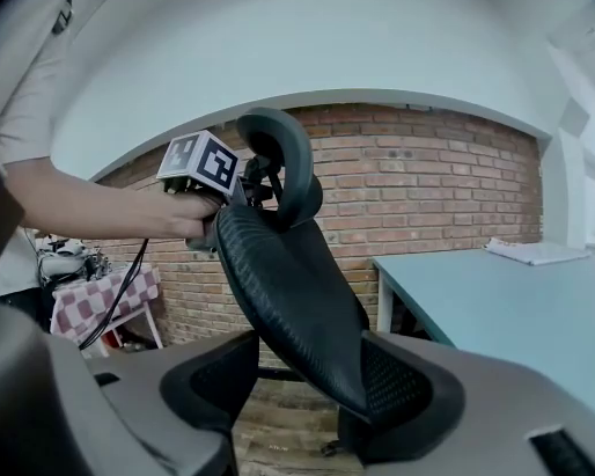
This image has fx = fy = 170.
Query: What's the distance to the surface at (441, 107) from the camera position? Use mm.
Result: 511 mm
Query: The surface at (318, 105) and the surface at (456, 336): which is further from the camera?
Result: the surface at (318, 105)
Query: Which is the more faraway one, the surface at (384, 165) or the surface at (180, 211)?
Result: the surface at (384, 165)
